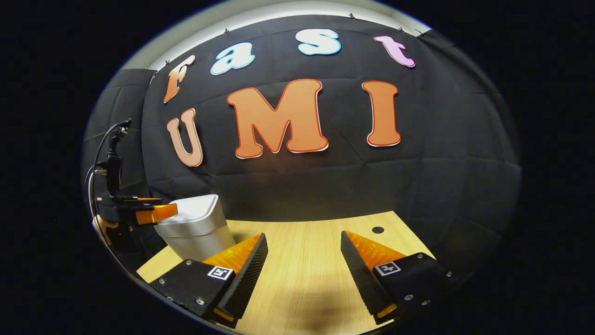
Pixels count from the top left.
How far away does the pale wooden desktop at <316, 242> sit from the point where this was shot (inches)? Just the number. 20.1
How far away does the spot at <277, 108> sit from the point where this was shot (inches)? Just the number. 17.2
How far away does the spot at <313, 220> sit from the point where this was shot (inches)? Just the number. 24.2
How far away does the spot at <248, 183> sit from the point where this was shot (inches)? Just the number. 22.0
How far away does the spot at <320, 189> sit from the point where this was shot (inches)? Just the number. 21.5
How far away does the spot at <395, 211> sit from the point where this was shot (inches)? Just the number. 22.4
